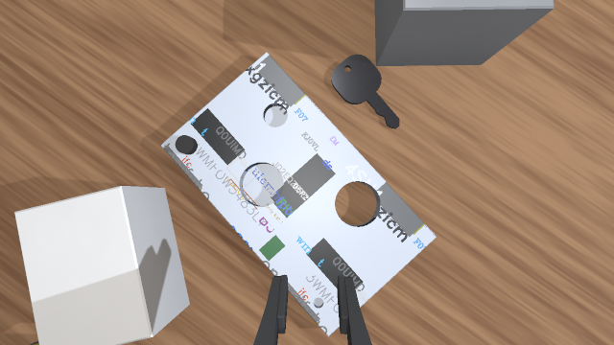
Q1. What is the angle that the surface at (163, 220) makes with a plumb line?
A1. roughly 0 degrees

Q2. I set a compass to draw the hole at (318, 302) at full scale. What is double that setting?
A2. roughly 6 mm

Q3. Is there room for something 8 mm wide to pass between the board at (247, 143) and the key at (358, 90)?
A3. yes

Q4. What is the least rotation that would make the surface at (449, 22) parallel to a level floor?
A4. roughly 90 degrees

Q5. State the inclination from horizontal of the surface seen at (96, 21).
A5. roughly 0 degrees

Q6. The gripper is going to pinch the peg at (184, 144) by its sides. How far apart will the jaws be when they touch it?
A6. roughly 10 mm

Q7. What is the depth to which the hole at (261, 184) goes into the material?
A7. roughly 9 mm

